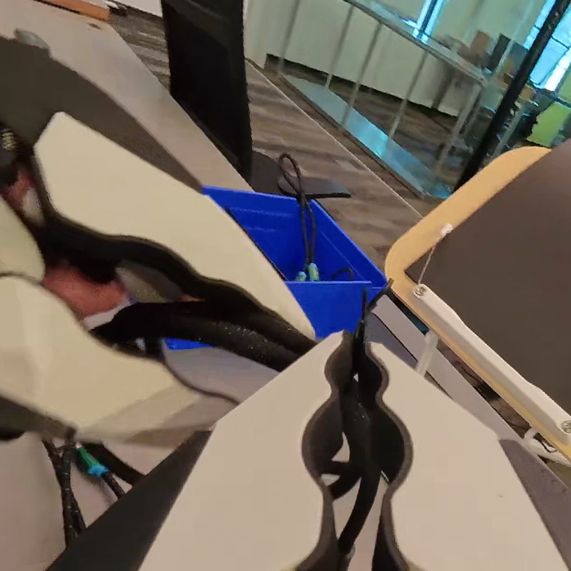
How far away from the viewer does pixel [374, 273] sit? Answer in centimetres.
Estimated at 67.8 centimetres.
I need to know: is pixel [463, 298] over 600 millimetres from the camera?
no
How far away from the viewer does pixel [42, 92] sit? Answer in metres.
That's 0.151 metres.
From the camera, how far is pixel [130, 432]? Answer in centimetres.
Approximately 13.0 centimetres.
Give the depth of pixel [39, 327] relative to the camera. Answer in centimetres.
It's 13.1 centimetres away.
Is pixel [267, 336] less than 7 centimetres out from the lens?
no
